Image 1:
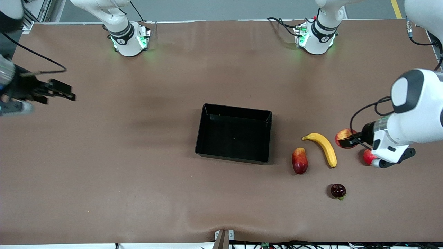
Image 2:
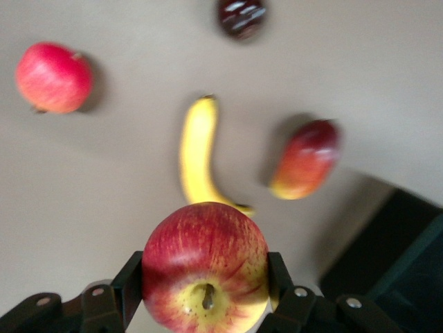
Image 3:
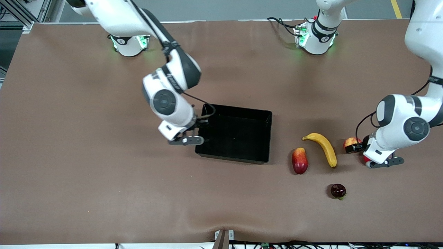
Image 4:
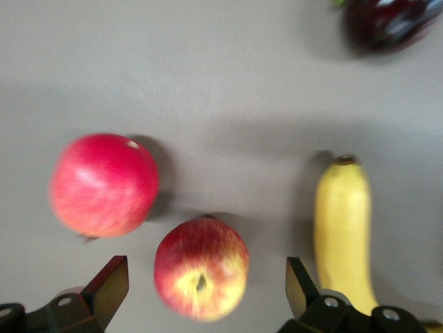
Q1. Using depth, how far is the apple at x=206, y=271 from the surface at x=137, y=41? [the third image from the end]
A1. 12.5 inches

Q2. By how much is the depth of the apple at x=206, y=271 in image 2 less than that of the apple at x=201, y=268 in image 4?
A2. 2.1 inches

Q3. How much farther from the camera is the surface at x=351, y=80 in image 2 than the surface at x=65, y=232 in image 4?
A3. 3.9 inches

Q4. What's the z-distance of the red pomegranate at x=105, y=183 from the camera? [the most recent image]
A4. 6.9 inches

